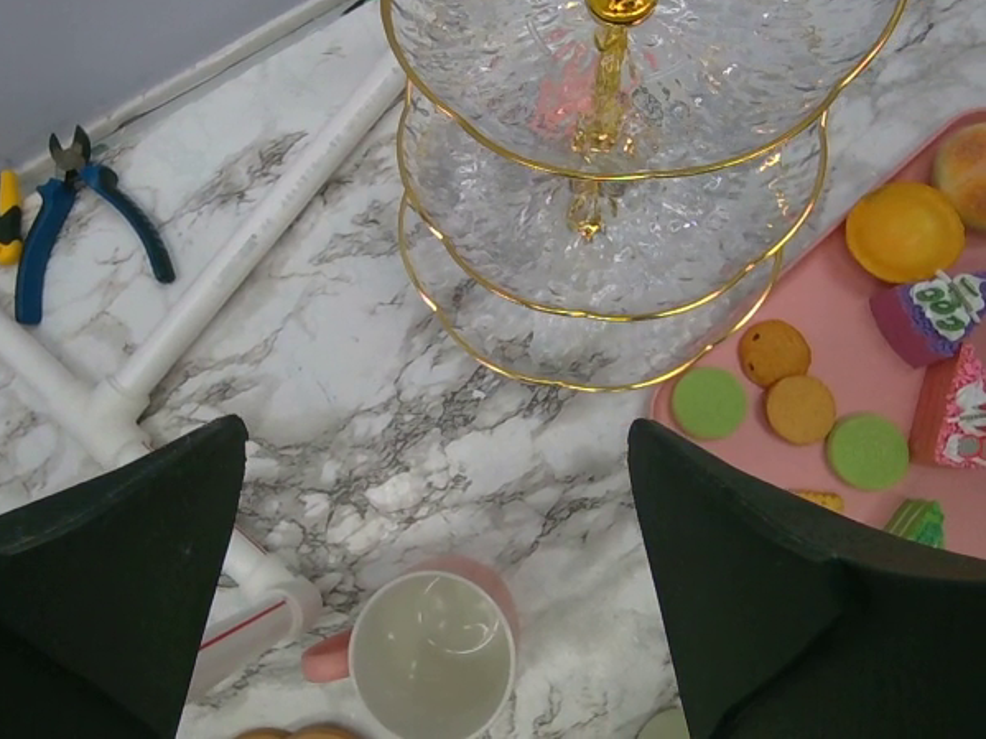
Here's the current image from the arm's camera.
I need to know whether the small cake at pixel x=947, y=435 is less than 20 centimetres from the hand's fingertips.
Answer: No
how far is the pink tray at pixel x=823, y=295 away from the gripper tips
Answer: 35.0 centimetres.
